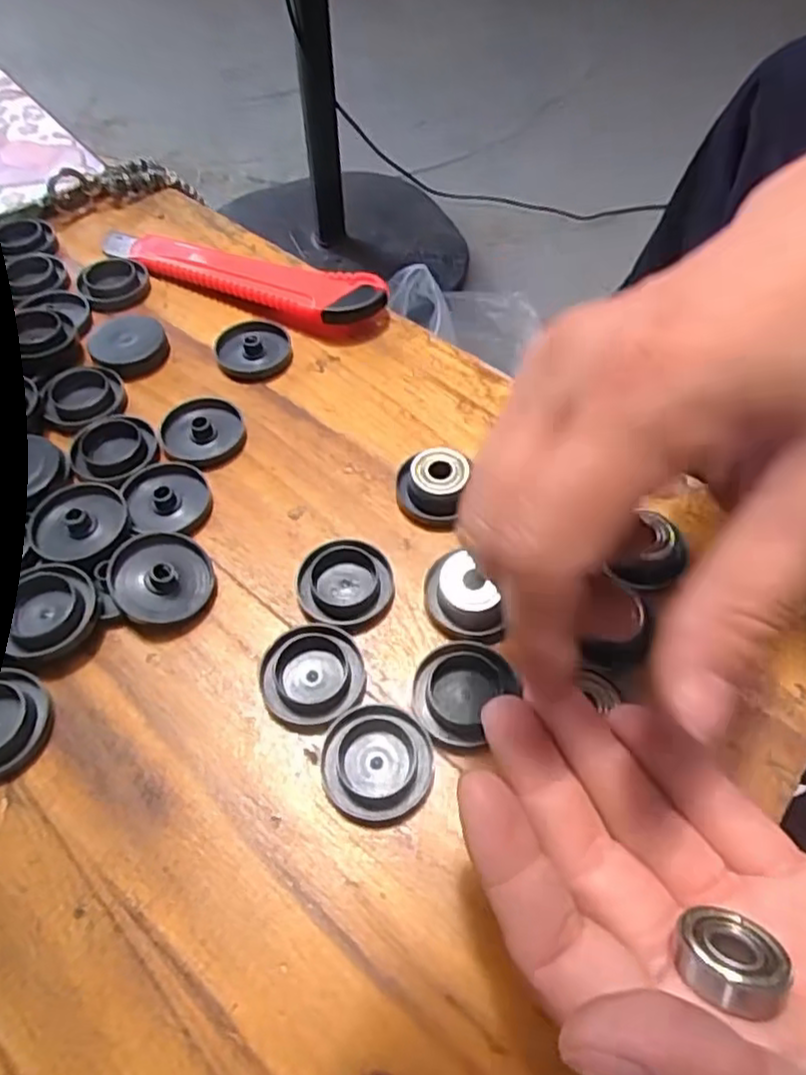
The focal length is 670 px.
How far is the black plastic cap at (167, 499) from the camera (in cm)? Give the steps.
Edge pixels: (123, 496), (212, 496)
Real size: about 3.3 cm
Apparent size = 212 - 123 = 89 px
Depth = focal length * real size / apparent size = 670 * 3.3 / 89 = 24.8 cm
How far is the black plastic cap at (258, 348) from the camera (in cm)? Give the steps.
Edge pixels: (214, 351), (292, 351)
Real size: about 3.5 cm
Apparent size = 292 - 214 = 78 px
Depth = focal length * real size / apparent size = 670 * 3.5 / 78 = 30.1 cm
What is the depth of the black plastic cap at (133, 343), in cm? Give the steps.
Edge pixels: (86, 347), (169, 347)
Real size: about 3.7 cm
Apparent size = 169 - 86 = 83 px
Depth = focal length * real size / apparent size = 670 * 3.7 / 83 = 29.9 cm
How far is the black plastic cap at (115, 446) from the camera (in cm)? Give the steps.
Edge pixels: (70, 451), (160, 451)
Real size: about 3.6 cm
Apparent size = 160 - 70 = 90 px
Depth = focal length * real size / apparent size = 670 * 3.6 / 90 = 26.8 cm
